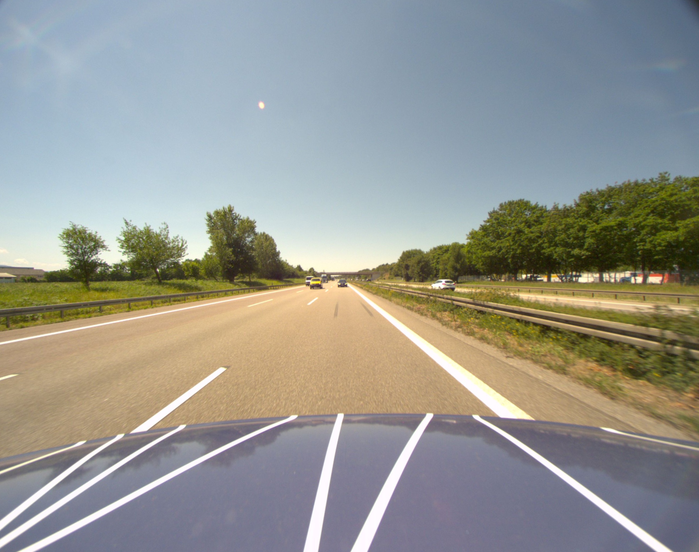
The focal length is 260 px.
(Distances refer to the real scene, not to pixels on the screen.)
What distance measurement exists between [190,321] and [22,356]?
17.0 ft

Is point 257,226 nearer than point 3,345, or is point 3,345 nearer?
point 3,345

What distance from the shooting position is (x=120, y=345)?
23.3ft

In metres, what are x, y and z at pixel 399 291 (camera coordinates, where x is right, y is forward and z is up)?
(3.69, 19.71, -1.16)

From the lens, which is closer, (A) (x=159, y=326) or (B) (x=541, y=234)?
(A) (x=159, y=326)

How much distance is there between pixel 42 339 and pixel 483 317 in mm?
15262

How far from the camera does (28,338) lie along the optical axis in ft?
27.8

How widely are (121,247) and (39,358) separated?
27737 mm

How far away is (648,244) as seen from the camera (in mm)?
31595

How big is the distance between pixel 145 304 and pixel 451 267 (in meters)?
58.8

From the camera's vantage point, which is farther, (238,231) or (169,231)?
(238,231)

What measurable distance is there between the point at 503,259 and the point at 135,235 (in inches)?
2754

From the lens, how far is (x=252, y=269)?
51.1 metres

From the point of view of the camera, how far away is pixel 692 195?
29103mm

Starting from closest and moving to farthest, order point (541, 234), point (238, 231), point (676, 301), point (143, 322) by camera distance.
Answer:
point (143, 322)
point (676, 301)
point (541, 234)
point (238, 231)

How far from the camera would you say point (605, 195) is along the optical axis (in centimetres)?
4052

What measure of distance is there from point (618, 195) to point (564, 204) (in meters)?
7.86

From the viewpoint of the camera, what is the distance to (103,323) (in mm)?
11334

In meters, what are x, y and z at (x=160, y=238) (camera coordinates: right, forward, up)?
(-21.13, 28.77, 4.16)

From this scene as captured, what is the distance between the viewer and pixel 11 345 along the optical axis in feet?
25.2

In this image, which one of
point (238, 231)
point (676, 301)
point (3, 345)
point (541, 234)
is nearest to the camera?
point (3, 345)

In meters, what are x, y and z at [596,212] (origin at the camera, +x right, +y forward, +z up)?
(36.04, 40.13, 9.13)

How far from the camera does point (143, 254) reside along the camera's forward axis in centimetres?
2582
